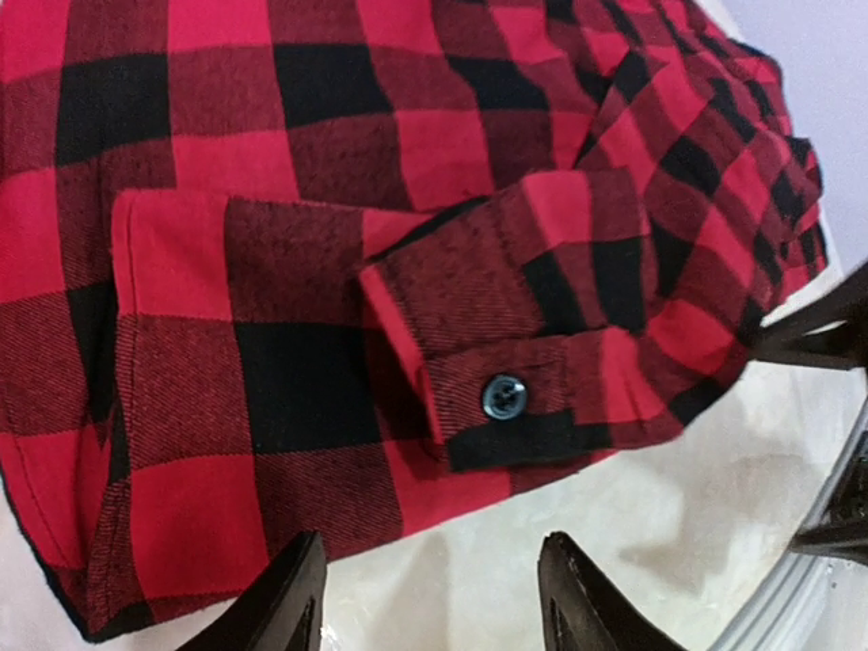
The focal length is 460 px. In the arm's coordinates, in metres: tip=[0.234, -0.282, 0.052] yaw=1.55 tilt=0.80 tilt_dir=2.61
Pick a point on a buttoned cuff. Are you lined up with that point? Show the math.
Buttoned cuff: at (522, 393)
Where the gripper would land if lowered straight down: (377, 527)
Gap right in the picture ~ 0.029 m
Gap up in the picture ~ 0.038 m
Picture right, in the arm's axes = (cos(yaw), sin(yaw)) = (cos(1.55), sin(1.55)) = (0.021, 1.000)
Picture up, in the arm's axes = (-sin(yaw), cos(yaw)) = (-1.000, 0.021)
Move = gap right * picture right + gap up * picture up = 0.029 * (0.021, 1.000) + 0.038 * (-1.000, 0.021) = (-0.037, 0.030) m
New position = tip + move = (0.234, -0.282) + (-0.037, 0.030) = (0.197, -0.252) m
Length of the move = sqrt((-0.037)**2 + 0.030**2) = 0.048 m
Lined up (within 0.02 m)? 0.048 >= 0.02, so no
